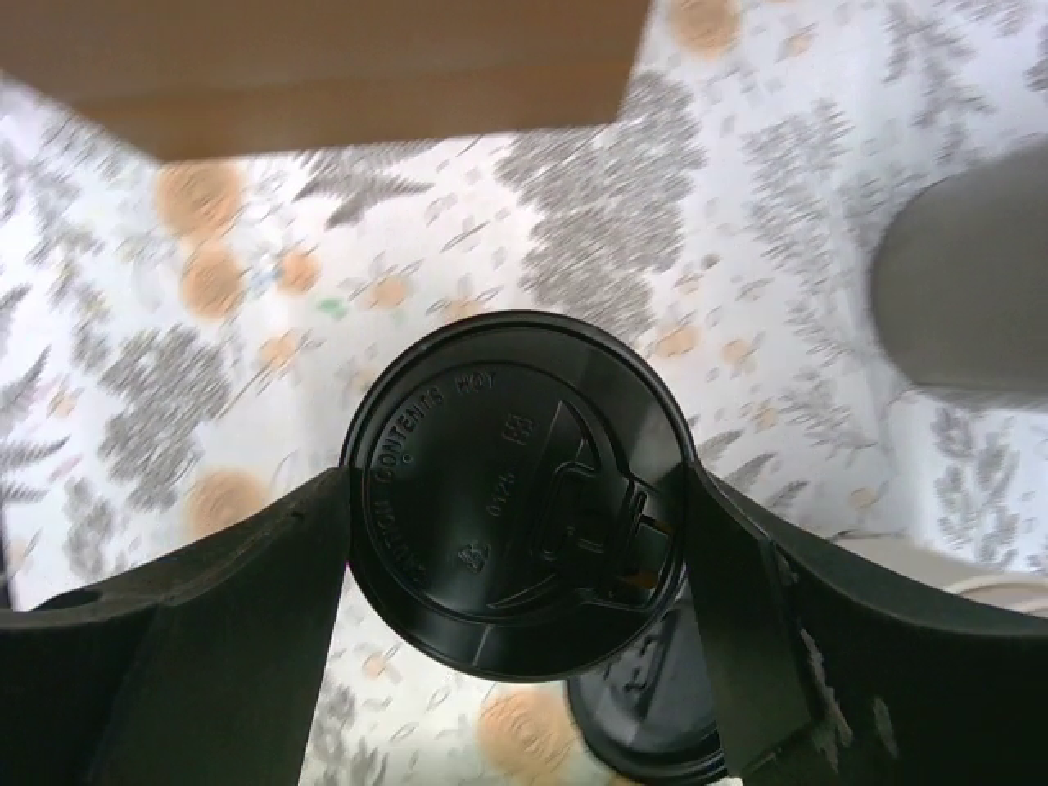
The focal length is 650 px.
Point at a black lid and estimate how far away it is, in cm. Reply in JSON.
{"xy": [518, 449], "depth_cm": 14.9}
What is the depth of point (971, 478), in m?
0.288
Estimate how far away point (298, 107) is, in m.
0.241
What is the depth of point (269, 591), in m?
0.097
